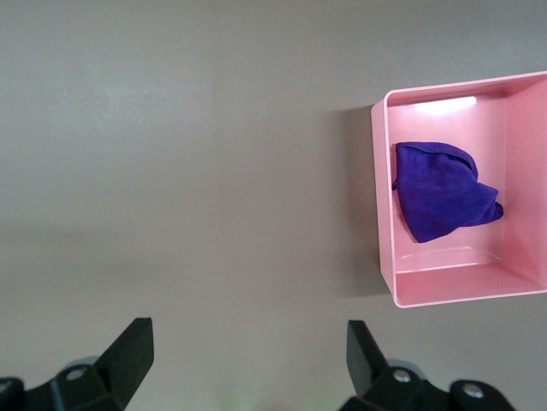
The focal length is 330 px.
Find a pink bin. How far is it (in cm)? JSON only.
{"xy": [494, 117], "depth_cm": 54.1}
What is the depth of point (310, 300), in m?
0.61
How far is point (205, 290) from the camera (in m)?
0.61
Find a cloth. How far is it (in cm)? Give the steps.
Location: (443, 197)
Edge pixels: (431, 142), (457, 227)
Span in the image = √((457 − 431)² + (227 − 142)²) = 89 px
Actual span ≈ 14.4 cm
Distance from the camera = focal length × actual span / span in the image = 330 × 14.4 / 89 = 53.4 cm
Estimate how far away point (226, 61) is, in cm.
52.6
